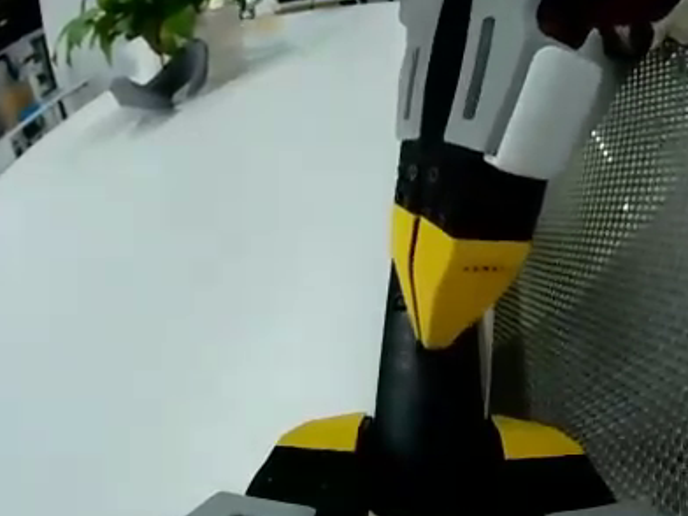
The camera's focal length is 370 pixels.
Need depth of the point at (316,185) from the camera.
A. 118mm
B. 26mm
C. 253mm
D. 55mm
C
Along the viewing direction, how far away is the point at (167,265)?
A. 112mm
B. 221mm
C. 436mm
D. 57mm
B
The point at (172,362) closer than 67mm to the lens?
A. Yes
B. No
B
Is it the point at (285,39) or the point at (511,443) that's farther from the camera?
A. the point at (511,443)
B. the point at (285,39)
B
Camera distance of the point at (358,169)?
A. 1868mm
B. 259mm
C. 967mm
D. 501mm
B
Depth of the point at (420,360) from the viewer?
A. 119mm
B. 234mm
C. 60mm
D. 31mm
A
